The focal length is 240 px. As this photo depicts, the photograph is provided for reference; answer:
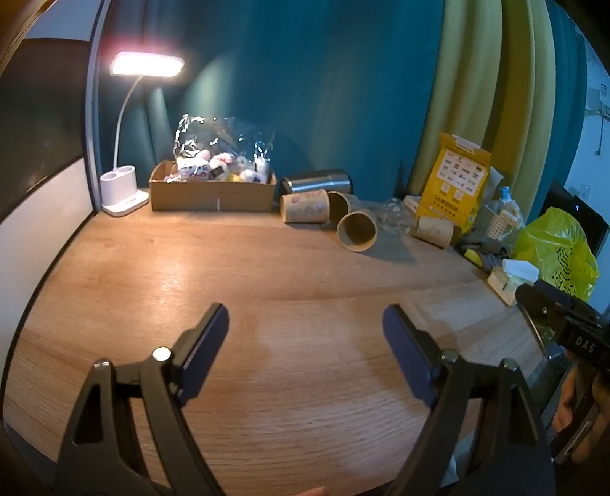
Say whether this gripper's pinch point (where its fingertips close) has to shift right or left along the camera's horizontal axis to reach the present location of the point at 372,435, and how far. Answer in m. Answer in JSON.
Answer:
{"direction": "right", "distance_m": 0.067}

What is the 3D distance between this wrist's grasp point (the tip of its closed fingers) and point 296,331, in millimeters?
149

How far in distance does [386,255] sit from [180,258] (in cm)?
36.9

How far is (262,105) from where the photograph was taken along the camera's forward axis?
1.473ft

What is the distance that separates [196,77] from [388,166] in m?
0.551

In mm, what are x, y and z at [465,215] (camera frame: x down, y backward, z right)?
(-81, -478, 399)

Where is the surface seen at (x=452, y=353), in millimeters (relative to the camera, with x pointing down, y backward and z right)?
(41, -70, 57)

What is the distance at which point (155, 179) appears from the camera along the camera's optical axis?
1.316 feet

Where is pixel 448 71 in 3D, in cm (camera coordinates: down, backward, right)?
(-51.9, -43.8, 42.3)

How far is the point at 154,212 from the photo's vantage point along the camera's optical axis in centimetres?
40.8

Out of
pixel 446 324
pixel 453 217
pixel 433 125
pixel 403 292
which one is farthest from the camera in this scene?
pixel 433 125

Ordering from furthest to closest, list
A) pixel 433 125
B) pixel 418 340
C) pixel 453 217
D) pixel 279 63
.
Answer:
pixel 433 125
pixel 453 217
pixel 279 63
pixel 418 340

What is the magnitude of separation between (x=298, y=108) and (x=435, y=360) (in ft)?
1.810

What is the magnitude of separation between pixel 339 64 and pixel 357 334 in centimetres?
55.4

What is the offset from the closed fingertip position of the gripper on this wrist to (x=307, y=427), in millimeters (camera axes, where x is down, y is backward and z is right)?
(133, -40, 3)

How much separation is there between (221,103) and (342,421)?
580 mm

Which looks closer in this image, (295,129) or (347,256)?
(347,256)

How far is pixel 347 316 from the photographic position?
0.298 m

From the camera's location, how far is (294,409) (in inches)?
7.31

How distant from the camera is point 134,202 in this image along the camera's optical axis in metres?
0.398

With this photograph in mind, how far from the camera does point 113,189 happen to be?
1.175ft

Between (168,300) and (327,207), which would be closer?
(168,300)

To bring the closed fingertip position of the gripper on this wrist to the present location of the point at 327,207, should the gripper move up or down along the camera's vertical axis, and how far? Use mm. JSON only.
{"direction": "up", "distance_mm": 113}

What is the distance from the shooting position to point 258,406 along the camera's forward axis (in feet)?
0.592

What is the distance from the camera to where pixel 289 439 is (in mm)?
158

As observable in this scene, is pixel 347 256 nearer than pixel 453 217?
Yes

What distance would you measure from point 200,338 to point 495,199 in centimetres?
76.1
